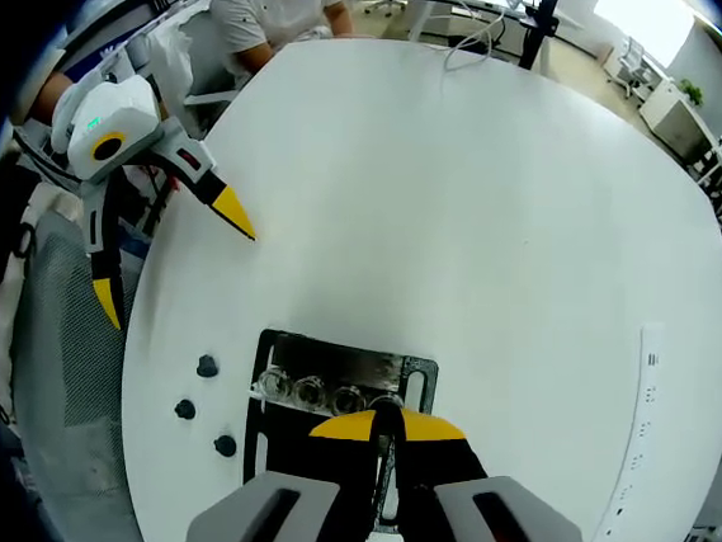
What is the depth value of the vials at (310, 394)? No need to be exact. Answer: 6 inches
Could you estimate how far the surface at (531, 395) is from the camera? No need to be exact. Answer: 7 inches
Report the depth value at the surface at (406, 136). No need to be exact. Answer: 10 inches
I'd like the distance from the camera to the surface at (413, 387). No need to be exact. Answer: 7 inches
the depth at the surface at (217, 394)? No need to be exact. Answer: 7 inches
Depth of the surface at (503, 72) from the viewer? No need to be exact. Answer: 12 inches
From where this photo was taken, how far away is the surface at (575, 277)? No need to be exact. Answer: 8 inches
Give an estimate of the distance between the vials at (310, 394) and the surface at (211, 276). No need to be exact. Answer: 6 inches
